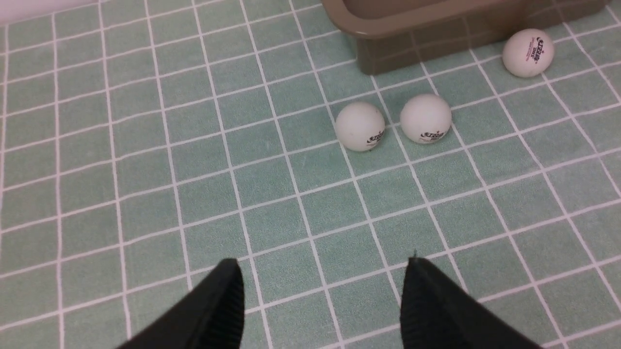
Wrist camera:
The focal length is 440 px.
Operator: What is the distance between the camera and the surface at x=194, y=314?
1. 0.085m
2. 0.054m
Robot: 1
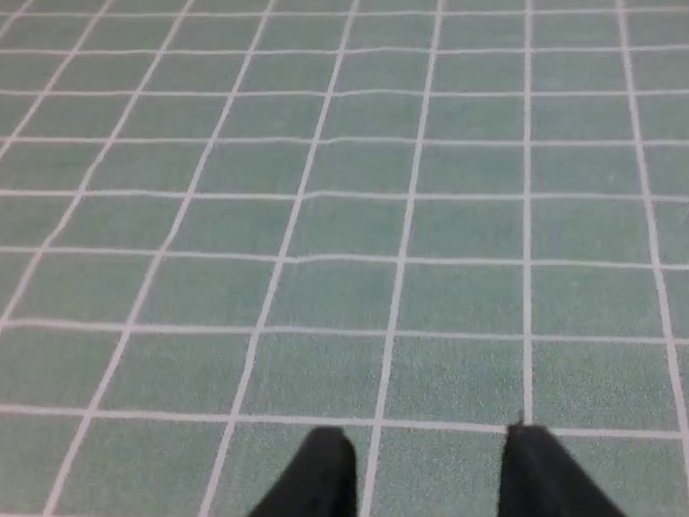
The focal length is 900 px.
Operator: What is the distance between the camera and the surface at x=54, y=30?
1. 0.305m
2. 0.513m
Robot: 2
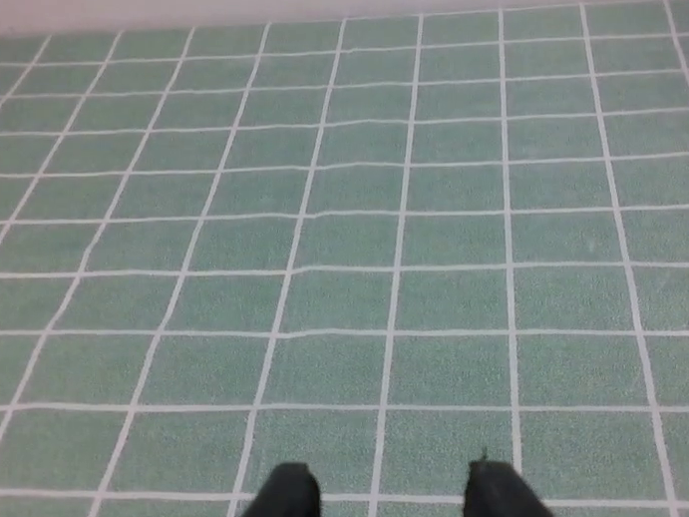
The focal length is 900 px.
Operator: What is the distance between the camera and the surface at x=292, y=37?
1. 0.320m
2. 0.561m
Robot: 2
